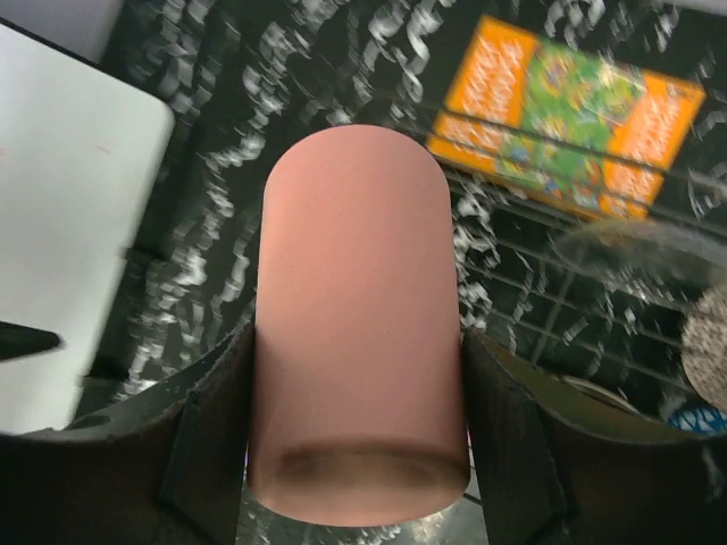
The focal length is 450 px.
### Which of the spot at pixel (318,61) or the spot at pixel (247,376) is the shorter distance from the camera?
The spot at pixel (247,376).

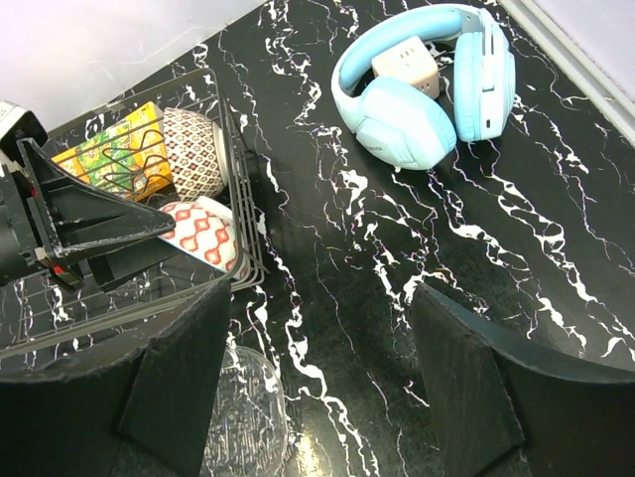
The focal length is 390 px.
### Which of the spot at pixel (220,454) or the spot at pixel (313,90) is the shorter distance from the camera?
The spot at pixel (220,454).

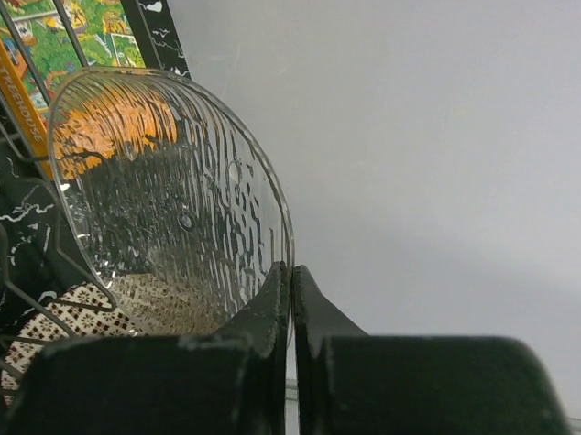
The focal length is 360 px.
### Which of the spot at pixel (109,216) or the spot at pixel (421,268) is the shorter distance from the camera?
The spot at pixel (109,216).

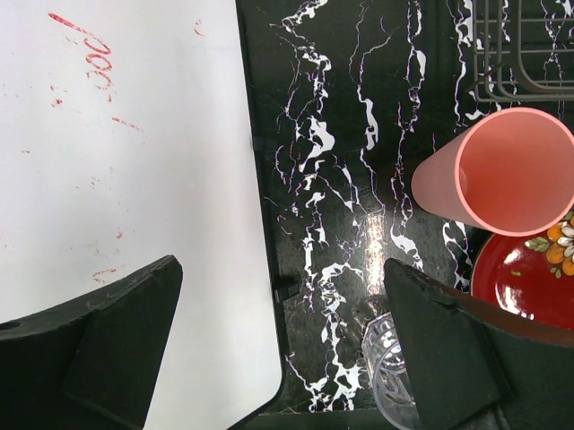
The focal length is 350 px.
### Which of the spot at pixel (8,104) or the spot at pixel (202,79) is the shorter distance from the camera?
The spot at pixel (8,104).

